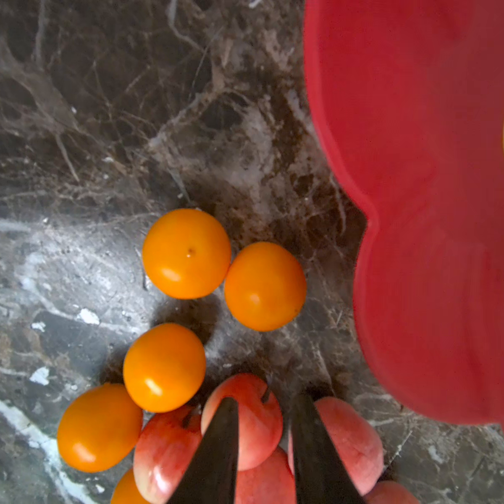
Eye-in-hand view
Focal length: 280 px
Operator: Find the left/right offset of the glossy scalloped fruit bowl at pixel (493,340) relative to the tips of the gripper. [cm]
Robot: Right: 9.4 centimeters
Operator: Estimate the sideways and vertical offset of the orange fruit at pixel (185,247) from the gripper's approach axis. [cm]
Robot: Left: 2.8 centimeters, up: 4.5 centimeters
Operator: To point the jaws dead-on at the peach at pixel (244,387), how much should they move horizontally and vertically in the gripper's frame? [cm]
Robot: Left: 1.0 centimeters, down: 2.1 centimeters
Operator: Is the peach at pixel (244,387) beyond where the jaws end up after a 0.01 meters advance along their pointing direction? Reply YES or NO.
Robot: YES
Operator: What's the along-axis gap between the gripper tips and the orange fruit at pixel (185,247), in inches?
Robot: Approximately 1.0 inches
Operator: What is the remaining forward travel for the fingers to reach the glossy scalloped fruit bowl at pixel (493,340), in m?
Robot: Approximately 0.027 meters
